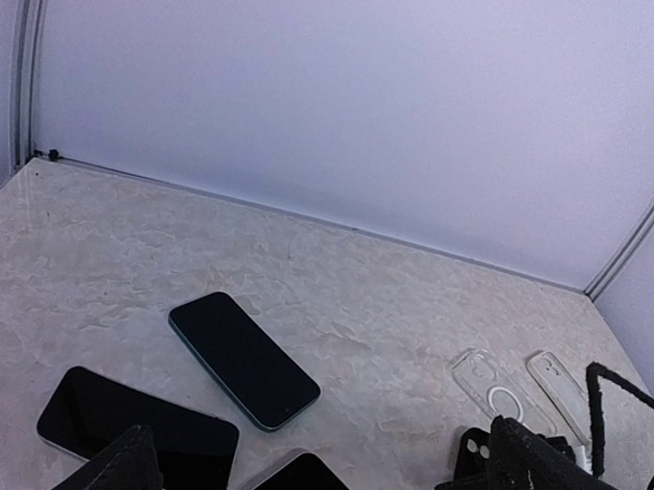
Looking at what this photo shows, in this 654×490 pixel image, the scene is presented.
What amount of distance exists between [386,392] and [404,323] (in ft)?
0.37

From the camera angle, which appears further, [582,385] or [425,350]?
[582,385]

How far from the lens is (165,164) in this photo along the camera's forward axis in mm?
525

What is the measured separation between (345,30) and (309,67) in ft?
0.22

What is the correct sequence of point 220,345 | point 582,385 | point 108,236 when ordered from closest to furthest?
1. point 220,345
2. point 108,236
3. point 582,385

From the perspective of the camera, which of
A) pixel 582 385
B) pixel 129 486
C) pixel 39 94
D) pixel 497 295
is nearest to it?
pixel 129 486

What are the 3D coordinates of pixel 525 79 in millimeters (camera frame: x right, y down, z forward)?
(299, -250, 506)

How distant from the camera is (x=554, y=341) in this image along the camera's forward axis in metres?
0.56

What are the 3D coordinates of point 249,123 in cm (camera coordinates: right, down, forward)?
(-10.4, -16.5, 50.7)

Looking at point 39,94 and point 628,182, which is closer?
point 39,94

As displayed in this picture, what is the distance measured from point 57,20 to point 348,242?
51.5cm

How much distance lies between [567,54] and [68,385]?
738 millimetres

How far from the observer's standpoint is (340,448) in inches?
11.78

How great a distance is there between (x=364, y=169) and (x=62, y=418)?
19.31 inches

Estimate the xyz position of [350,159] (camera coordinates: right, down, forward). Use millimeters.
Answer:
(34, -123, 560)

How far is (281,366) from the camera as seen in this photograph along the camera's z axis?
1.103 feet

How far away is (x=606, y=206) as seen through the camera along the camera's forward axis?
67.4 cm

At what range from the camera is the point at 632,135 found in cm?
57.7

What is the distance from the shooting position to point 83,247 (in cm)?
36.2

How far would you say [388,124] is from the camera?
1.747 ft

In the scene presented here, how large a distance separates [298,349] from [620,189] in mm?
726

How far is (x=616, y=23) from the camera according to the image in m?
0.45
